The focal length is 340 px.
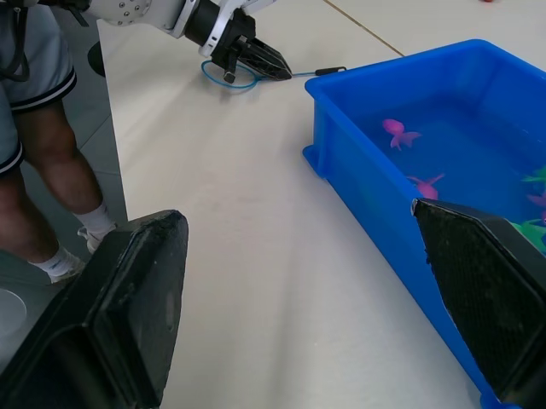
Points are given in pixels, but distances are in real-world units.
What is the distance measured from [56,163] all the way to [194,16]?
66.5 cm

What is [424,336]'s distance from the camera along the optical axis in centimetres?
22.2

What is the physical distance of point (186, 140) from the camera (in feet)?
1.193

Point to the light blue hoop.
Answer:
(241, 87)

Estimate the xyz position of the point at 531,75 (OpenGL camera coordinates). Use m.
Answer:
(0.222, 0.109, -0.283)

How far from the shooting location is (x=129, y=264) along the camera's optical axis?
0.203 ft

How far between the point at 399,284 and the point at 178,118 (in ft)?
0.969

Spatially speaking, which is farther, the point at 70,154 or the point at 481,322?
the point at 70,154

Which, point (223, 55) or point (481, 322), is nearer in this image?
point (481, 322)

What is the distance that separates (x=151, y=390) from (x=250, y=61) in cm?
39.7

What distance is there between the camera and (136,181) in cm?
32.6

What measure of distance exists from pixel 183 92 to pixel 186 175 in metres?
0.148

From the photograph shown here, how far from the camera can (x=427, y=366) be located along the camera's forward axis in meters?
0.211

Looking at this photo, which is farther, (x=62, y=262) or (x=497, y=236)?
(x=62, y=262)

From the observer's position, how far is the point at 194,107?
40.0 centimetres

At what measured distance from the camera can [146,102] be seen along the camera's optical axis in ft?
1.346

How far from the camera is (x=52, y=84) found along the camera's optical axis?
2.208 ft

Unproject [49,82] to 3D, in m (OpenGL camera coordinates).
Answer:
(-0.450, 0.242, -0.665)
